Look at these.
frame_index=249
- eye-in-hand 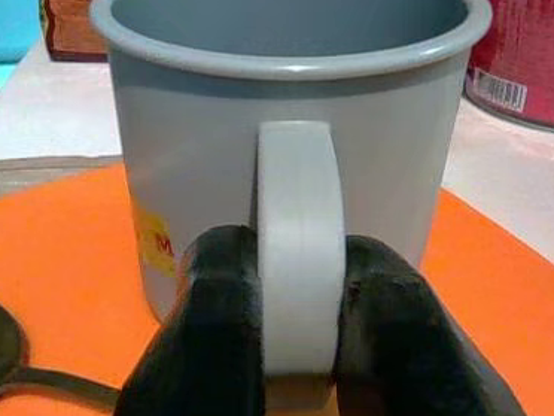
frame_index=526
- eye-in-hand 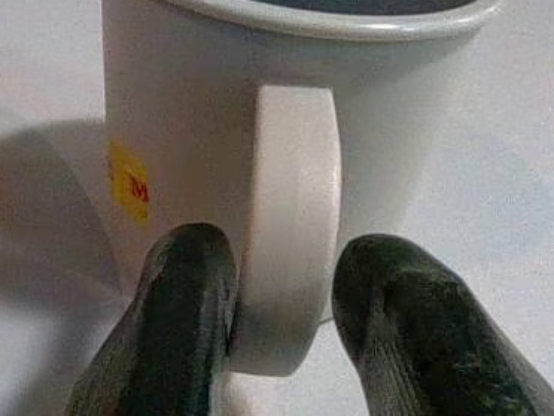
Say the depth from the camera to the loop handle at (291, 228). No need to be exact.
The camera is 9 centimetres from the loop handle at (291, 228).
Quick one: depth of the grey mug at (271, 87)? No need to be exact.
Roughly 10 centimetres from the viewpoint.
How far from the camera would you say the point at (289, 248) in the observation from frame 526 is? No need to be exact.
Depth: 9 centimetres.
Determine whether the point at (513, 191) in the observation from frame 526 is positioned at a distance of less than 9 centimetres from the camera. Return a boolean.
False
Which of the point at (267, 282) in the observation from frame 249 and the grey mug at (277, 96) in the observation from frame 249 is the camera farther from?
It would be the grey mug at (277, 96) in the observation from frame 249.
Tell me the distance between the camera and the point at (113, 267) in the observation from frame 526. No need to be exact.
Roughly 16 centimetres from the viewpoint.
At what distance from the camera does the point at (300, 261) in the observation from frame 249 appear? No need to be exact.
8 centimetres from the camera.
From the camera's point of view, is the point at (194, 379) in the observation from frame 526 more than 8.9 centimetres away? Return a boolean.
False
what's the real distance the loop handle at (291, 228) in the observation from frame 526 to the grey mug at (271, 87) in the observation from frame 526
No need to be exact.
About 3 centimetres.
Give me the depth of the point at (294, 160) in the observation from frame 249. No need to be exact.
Looks like 10 centimetres.
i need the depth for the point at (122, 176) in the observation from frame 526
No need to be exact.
About 14 centimetres from the camera.
